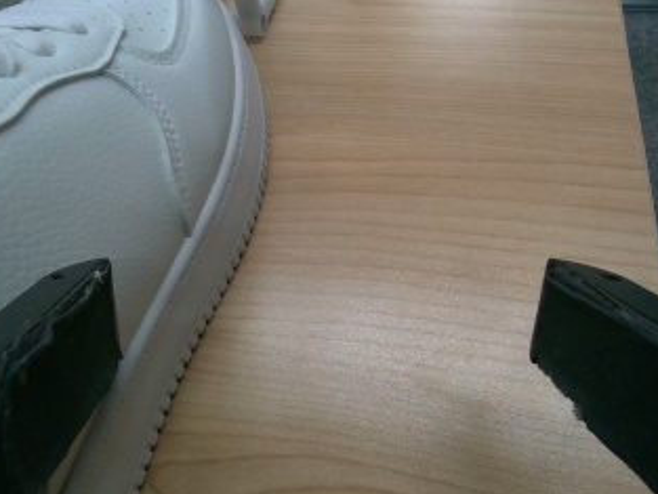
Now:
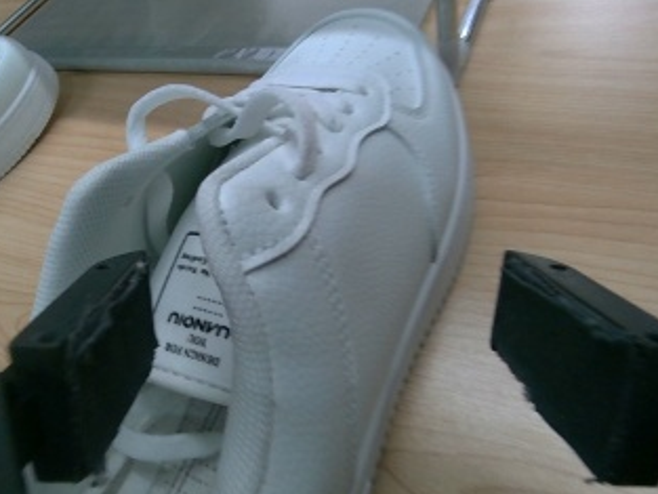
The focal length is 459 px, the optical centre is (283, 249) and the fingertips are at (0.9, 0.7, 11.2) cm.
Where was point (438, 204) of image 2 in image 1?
[185, 167]
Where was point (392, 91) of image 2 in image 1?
[125, 31]
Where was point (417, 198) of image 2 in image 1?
[148, 160]
